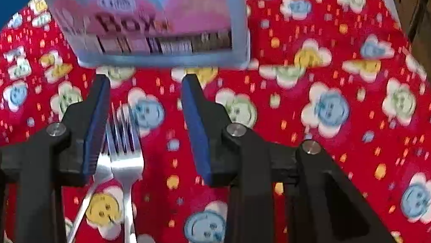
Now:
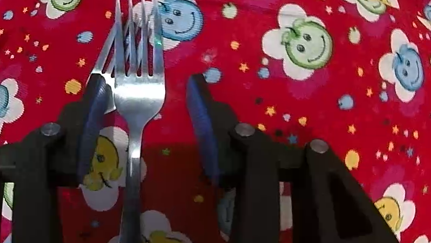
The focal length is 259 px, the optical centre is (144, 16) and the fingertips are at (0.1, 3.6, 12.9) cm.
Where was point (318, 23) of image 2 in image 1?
[245, 100]
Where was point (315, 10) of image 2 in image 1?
[242, 91]
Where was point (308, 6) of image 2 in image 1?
[236, 89]
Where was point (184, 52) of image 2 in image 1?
[154, 135]
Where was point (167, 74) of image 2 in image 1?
[144, 151]
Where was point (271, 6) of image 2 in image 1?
[209, 95]
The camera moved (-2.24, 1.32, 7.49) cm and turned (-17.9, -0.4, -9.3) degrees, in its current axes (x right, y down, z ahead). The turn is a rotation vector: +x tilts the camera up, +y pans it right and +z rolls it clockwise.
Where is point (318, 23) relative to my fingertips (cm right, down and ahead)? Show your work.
In image 1: (245, 100)
Lens distortion: too large to triangulate
Depth ≈ 11.6 cm
Right of the camera ≈ 9.4 cm
Down from the camera ≈ 0.4 cm
From the fingertips = (right, down, depth) - fingertips = (9.4, 0.4, 11.6) - (0.1, 3.6, 12.9) = (9.3, -3.2, -1.3) cm
Would closing now pinch that exact spot? no
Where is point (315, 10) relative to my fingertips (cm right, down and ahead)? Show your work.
In image 1: (242, 91)
Lens distortion: too large to triangulate
Depth ≈ 11.9 cm
Right of the camera ≈ 9.4 cm
Down from the camera ≈ -0.3 cm
From the fingertips = (right, down, depth) - fingertips = (9.4, -0.3, 11.9) - (0.1, 3.6, 12.9) = (9.3, -3.9, -1.0) cm
Would closing now pinch that exact spot? no
